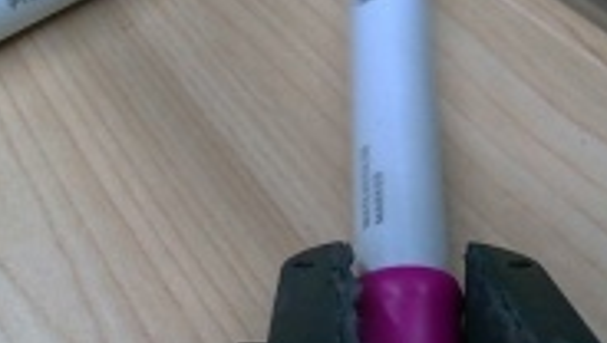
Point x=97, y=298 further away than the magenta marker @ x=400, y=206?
Yes.

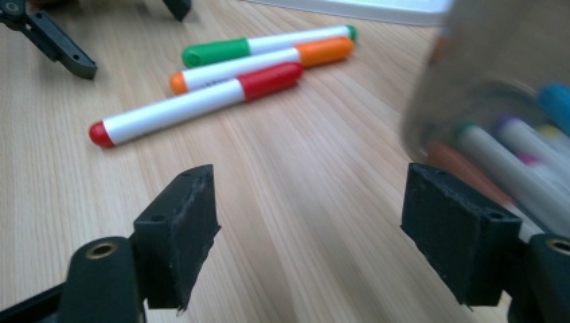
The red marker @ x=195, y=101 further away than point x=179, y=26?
No.

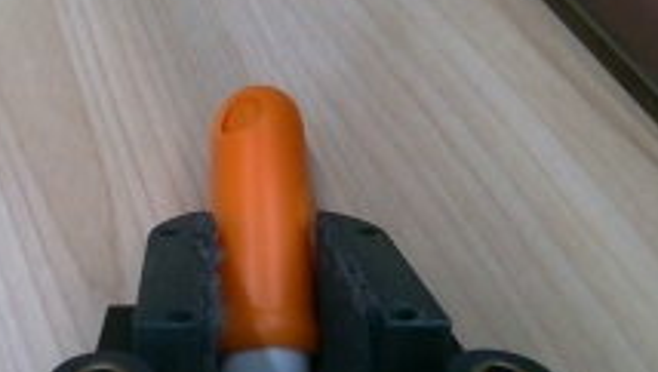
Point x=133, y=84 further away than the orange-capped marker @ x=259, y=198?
Yes.

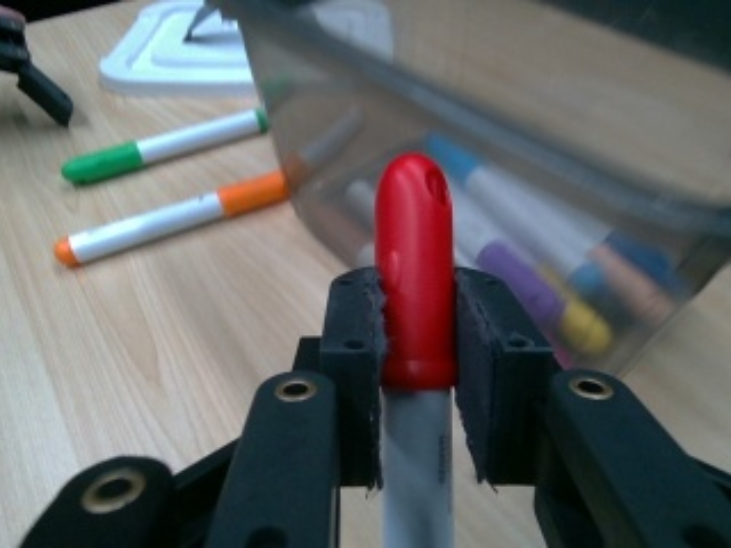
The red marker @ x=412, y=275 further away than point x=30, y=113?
No.

